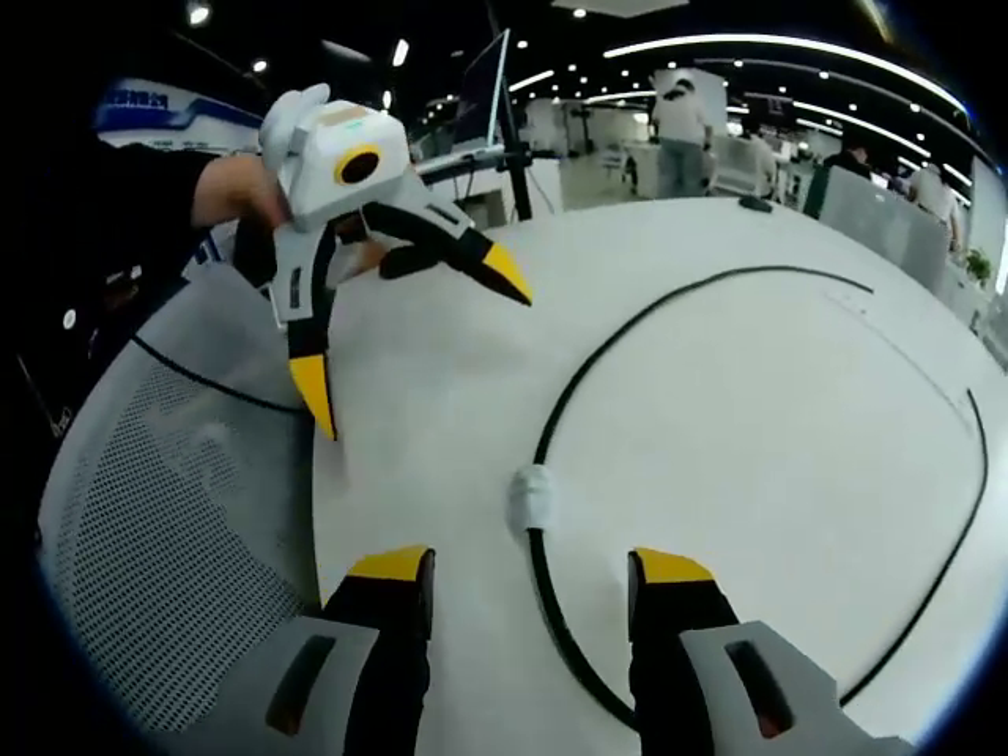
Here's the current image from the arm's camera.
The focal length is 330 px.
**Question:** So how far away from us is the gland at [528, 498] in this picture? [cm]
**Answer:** 15.8

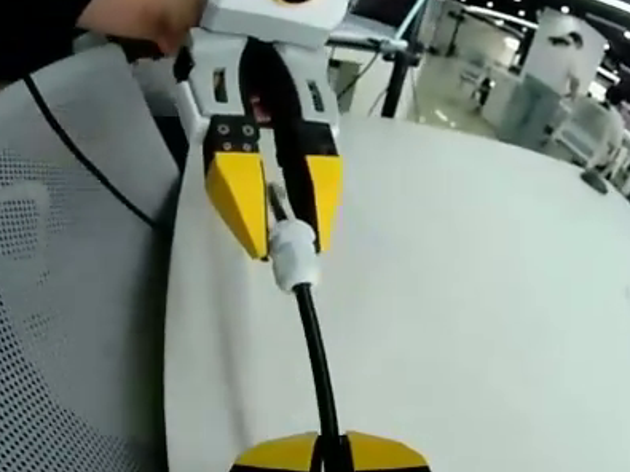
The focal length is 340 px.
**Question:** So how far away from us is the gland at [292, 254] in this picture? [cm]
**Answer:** 14.4

